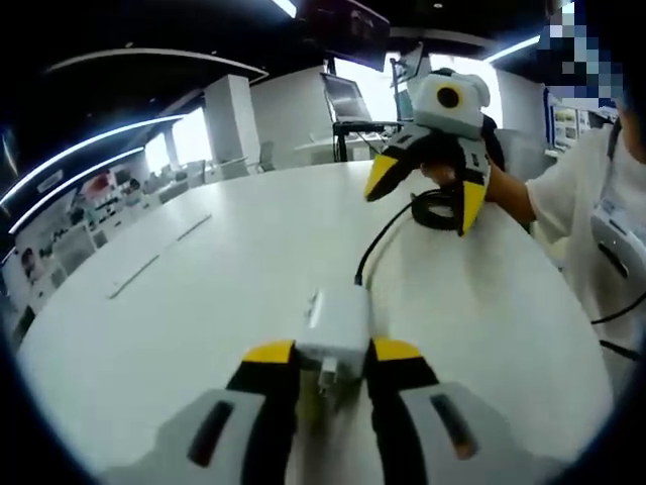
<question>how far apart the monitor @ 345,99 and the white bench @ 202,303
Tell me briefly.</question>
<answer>approx 0.920 m</answer>
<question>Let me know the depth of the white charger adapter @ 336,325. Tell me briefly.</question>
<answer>That's 0.096 m.</answer>
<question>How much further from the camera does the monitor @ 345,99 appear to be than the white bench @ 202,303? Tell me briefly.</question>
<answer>0.594 m.</answer>
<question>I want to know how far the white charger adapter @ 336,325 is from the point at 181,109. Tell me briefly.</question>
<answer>That's roughly 6.392 m.</answer>
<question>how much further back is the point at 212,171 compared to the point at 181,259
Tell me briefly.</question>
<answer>By about 2.389 m.</answer>
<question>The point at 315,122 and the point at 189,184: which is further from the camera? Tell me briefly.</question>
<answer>It's the point at 315,122.</answer>
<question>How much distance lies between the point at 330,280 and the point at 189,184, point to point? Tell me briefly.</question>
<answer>Roughly 2.544 m.</answer>
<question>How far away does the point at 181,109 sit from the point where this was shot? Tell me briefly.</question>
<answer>I'd say 3.781 m.</answer>
